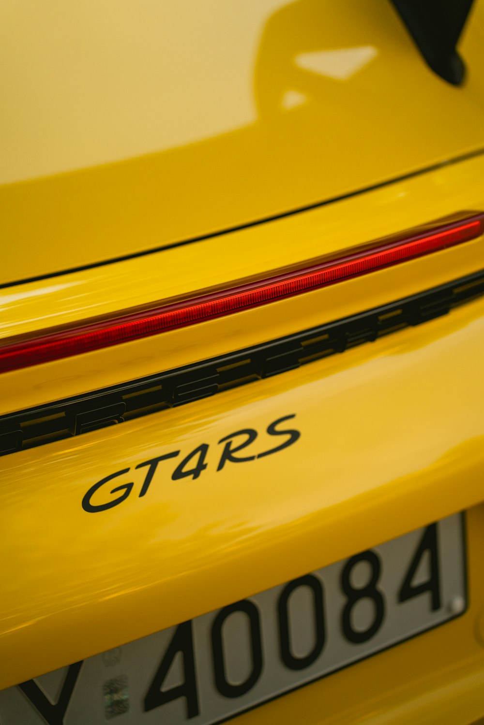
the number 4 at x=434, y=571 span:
7 cm
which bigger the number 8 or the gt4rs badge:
The gt4rs badge
